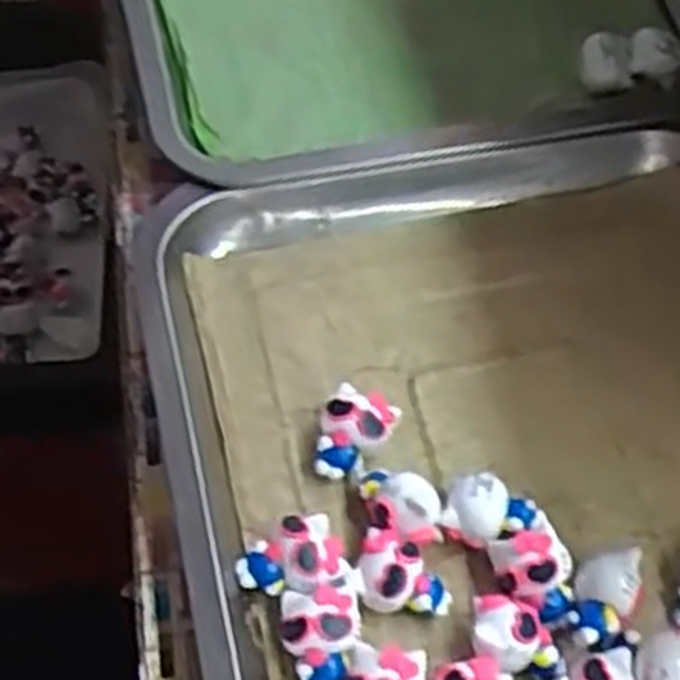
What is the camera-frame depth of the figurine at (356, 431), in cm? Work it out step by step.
Edges: (380, 393), (316, 476)
Actual span across the line of sight: about 3.7 cm
Span in pixels = sqrt((380 - 316)^2 + (476 - 393)^2) = 105 px
Focal length: about 1070 px
Depth = focal length * actual span / span in pixels = 1070 * 3.7 / 105 = 37.7 cm
